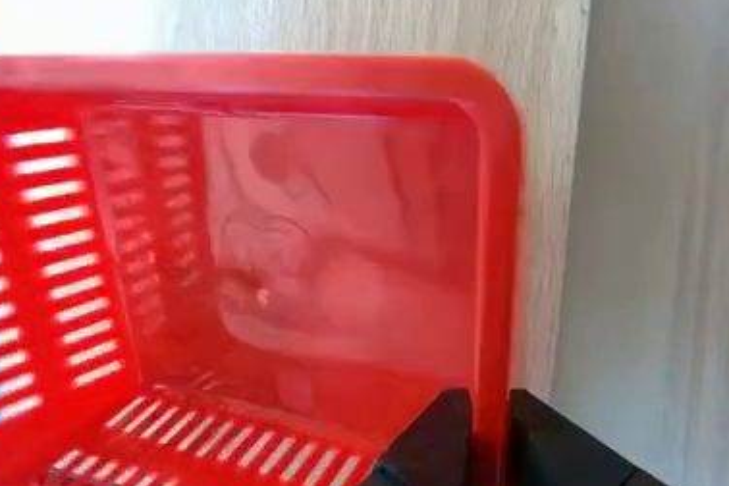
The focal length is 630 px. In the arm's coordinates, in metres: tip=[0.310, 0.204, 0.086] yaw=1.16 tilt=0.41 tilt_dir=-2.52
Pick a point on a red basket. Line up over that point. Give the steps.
Red basket: pixel (184, 240)
Spot straight below the gripper: (555, 356)
Error right in the picture ≈ -0.104 m
Error up in the picture ≈ 0.030 m
Picture right, in the arm's axes = (cos(yaw), sin(yaw)) = (cos(1.16), sin(1.16)) = (0.399, 0.917)
Picture up, in the arm's axes = (-sin(yaw), cos(yaw)) = (-0.917, 0.399)
Move = error right · picture right + error up · picture up = -0.104 · (0.399, 0.917) + 0.030 · (-0.917, 0.399) = (-0.069, -0.083) m
Target = tip + move = (0.310, 0.204) + (-0.069, -0.083) = (0.241, 0.121) m
Length of the move = √((-0.069)² + (-0.083)²) = 0.108 m
Lined up before the move (within 0.02 m)? 0.108 ≥ 0.02, so no
